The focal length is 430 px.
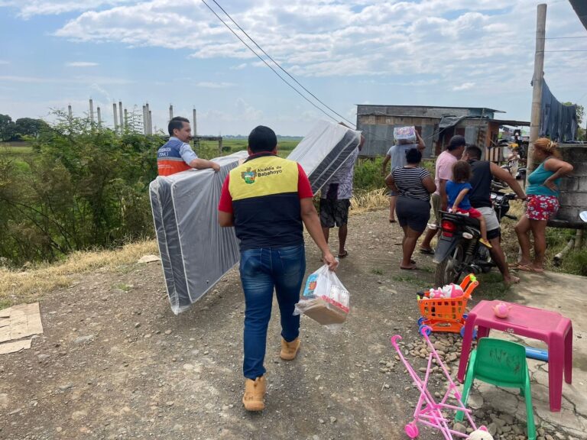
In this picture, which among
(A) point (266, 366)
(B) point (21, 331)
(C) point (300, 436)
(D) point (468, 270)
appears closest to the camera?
(C) point (300, 436)

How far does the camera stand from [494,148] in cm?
2081

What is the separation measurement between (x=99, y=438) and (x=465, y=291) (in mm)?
2748

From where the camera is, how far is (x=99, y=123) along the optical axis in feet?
28.7

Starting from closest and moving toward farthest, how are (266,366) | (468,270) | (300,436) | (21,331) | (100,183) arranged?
1. (300,436)
2. (266,366)
3. (21,331)
4. (468,270)
5. (100,183)

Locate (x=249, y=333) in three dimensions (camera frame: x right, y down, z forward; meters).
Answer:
(-0.28, 0.71, 2.69)

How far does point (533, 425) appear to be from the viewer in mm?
2344

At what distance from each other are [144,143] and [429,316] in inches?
300

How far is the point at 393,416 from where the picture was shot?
2645mm

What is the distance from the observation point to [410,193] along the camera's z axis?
16.2ft

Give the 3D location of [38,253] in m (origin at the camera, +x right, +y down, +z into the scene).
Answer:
(-4.79, 0.64, 8.03)

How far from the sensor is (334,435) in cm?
249

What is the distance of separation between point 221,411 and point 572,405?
220cm

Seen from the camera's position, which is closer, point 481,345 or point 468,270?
point 481,345

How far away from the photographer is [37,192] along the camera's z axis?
23.7 ft

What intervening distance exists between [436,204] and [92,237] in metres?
6.31

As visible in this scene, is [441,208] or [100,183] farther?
[100,183]

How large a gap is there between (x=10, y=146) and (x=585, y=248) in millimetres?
9789

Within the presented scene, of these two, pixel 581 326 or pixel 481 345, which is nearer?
pixel 481 345

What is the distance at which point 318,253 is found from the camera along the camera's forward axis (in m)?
6.06

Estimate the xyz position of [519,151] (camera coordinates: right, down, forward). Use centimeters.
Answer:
(938, -284, 1777)

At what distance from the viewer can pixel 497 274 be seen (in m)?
5.12

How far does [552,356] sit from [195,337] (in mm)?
2637
